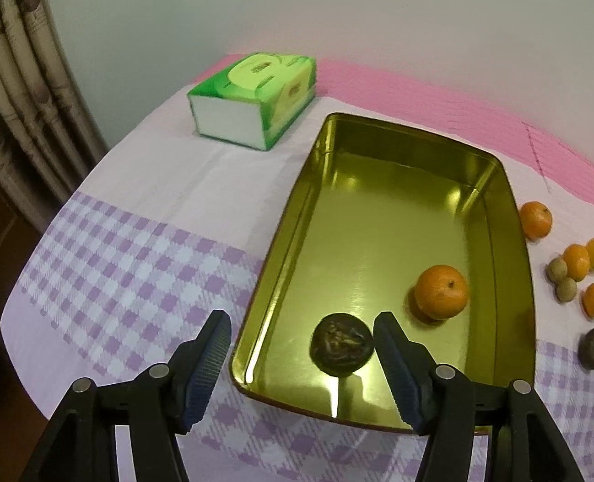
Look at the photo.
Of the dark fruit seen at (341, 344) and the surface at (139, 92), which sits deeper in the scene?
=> surface at (139, 92)
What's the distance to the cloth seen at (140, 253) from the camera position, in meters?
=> 0.211
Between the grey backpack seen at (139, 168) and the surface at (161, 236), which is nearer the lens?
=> no grey backpack in this image
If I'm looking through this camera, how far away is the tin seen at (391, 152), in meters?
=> 0.253
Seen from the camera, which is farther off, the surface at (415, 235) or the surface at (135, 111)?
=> surface at (135, 111)
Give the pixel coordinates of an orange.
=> (442, 292)
